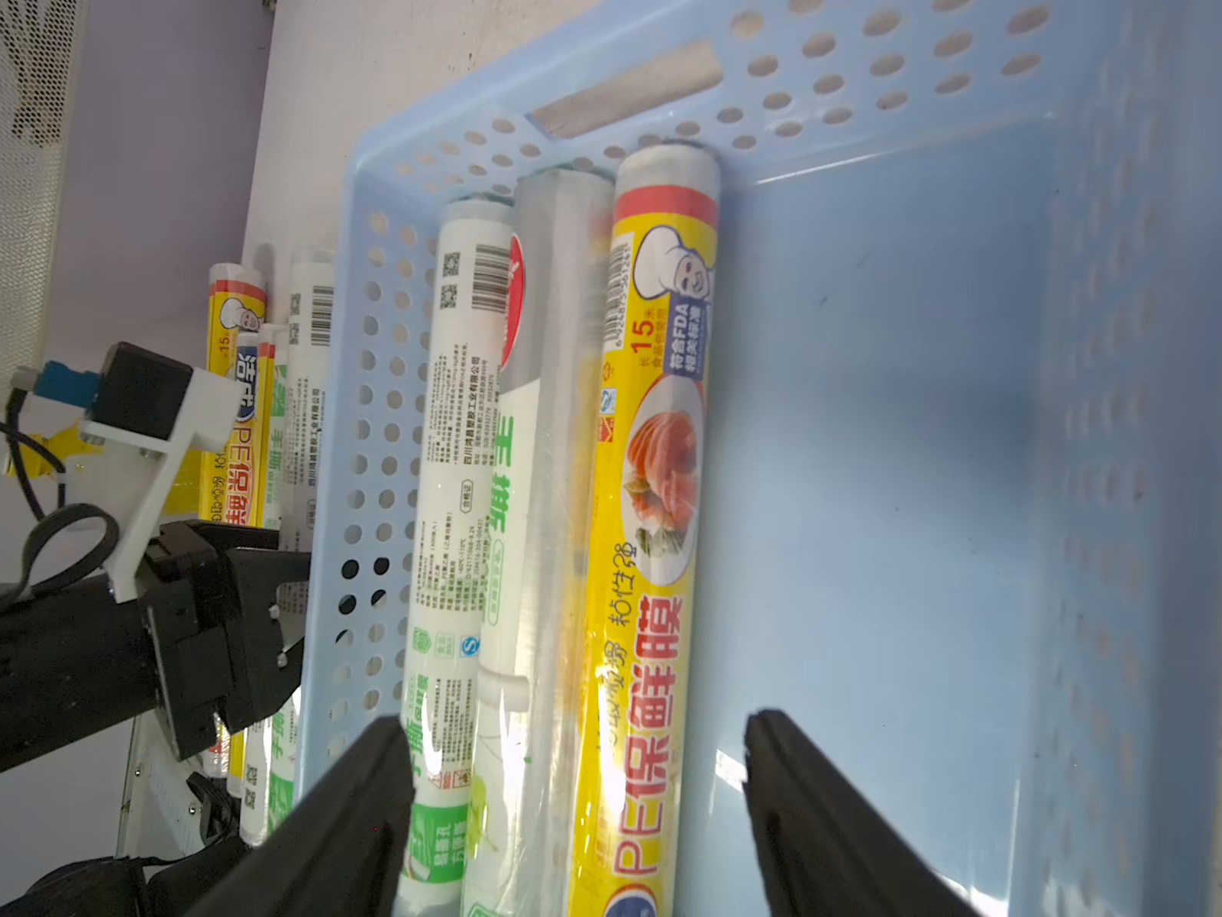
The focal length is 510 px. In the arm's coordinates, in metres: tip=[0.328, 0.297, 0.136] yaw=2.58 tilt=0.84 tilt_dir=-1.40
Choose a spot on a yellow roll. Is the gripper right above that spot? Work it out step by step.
Yellow roll: at (651, 555)
Going straight down, the gripper lands at: (766, 632)
Offset right in the image ~ -0.027 m
Offset up in the image ~ 0.027 m
Image right, in the arm's axes = (cos(yaw), sin(yaw)) = (cos(2.58), sin(2.58)) = (-0.846, 0.533)
Image up, in the arm's axes = (-sin(yaw), cos(yaw)) = (-0.533, -0.846)
Move = offset right * image right + offset up * image up = -0.027 * (-0.846, 0.533) + 0.027 * (-0.533, -0.846) = (0.008, -0.037) m
Target = tip + move = (0.328, 0.297) + (0.008, -0.037) = (0.336, 0.260) m
Distance to move = sqrt(0.008**2 + (-0.037)**2) = 0.038 m
Lined up (within 0.02 m)? 0.038 >= 0.02, so no
